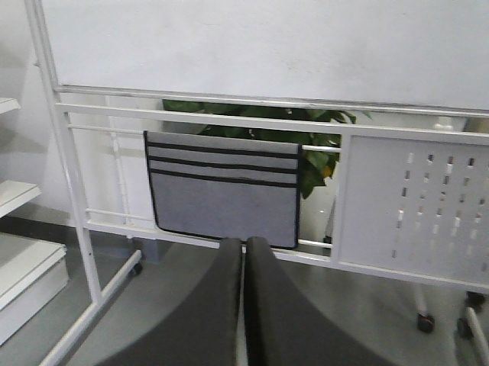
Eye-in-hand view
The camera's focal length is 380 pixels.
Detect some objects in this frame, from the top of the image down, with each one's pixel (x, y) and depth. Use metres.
1. white metal frame: [59, 111], 1.010 m
2. gray fabric panel: [195, 140], 0.935 m
3. gray fabric panel: [183, 155], 0.960 m
4. gray fabric panel: [244, 174], 0.935 m
5. white perforated metal panel: [413, 207], 0.866 m
6. gray fabric panel: [214, 209], 1.002 m
7. white shelf unit: [33, 271], 1.333 m

